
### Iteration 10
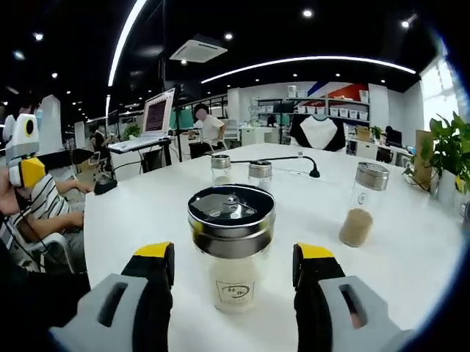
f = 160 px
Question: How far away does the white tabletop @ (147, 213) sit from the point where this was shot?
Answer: 0.29 m

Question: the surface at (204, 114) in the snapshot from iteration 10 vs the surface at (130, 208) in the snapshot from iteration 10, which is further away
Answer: The surface at (204, 114) in the snapshot from iteration 10


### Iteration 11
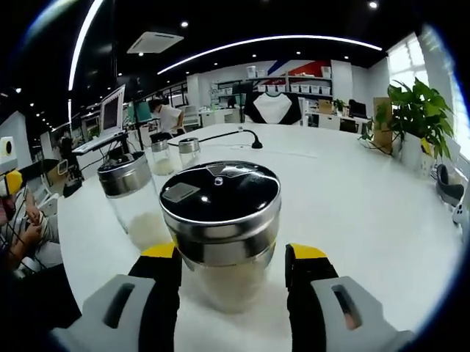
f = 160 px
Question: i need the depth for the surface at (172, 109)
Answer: 2.12 m

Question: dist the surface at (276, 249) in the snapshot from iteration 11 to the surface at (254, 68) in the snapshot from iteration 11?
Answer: 5.42 m

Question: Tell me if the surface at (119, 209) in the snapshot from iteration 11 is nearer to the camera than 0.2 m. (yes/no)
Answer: Yes

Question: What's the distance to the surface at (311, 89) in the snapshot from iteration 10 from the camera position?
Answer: 4.23 m

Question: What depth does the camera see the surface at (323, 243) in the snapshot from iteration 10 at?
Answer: 0.19 m

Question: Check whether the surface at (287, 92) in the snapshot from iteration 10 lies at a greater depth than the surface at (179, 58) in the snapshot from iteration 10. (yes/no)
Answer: Yes

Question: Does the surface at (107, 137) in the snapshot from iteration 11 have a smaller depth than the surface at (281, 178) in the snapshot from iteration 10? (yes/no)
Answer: No

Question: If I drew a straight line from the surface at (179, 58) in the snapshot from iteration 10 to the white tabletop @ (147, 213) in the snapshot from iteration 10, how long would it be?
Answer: 3.56 m

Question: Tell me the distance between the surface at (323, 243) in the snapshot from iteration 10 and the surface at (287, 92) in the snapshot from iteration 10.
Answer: 5.81 m

